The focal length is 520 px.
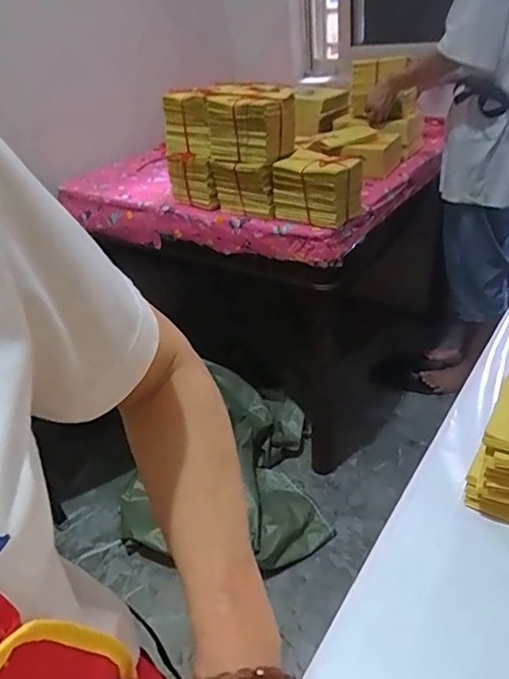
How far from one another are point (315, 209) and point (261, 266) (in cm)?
24.7

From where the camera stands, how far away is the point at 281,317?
2.04 m

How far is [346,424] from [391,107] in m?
1.20

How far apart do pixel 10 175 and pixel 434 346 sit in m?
2.01

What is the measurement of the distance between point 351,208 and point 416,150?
520mm

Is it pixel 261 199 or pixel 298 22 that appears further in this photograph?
pixel 298 22

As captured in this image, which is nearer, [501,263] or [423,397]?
[501,263]

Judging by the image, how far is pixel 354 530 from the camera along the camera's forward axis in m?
1.44

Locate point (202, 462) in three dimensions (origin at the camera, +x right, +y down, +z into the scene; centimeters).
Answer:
(-3.2, 7.5, 31.9)

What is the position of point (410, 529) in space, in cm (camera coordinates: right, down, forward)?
(13.0, 15.9, 43.7)

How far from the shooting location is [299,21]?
206.8 cm

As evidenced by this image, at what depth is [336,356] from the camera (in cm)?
208.3

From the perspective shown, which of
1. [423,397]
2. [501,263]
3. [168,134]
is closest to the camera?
[168,134]

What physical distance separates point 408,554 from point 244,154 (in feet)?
3.20

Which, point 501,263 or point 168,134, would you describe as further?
point 501,263

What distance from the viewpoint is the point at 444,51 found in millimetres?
1227

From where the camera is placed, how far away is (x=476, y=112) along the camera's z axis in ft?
4.39

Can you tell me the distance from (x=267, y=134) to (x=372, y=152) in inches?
17.37

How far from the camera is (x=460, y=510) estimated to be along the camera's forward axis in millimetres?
445

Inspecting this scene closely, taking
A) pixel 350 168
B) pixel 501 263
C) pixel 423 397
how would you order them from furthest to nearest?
1. pixel 423 397
2. pixel 501 263
3. pixel 350 168

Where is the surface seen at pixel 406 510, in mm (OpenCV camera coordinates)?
(130, 146, 448)

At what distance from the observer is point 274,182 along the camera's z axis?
1.21 m

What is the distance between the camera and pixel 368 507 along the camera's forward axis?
149.1 cm
